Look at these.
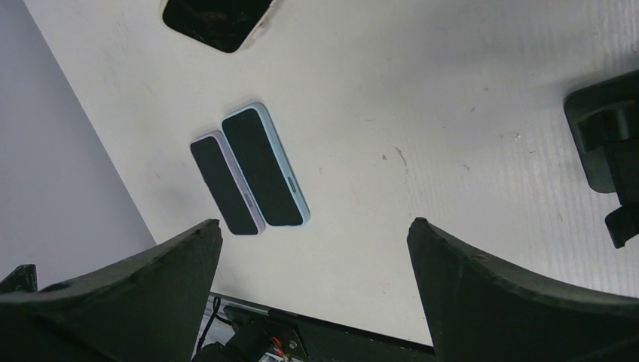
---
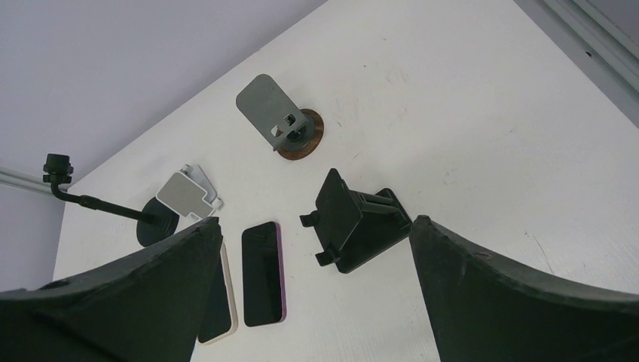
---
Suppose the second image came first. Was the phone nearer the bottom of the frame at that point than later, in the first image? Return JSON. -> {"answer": "yes"}
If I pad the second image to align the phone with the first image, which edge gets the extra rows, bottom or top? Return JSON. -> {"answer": "bottom"}
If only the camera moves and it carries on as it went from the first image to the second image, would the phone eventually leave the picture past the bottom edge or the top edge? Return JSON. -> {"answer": "the bottom edge"}
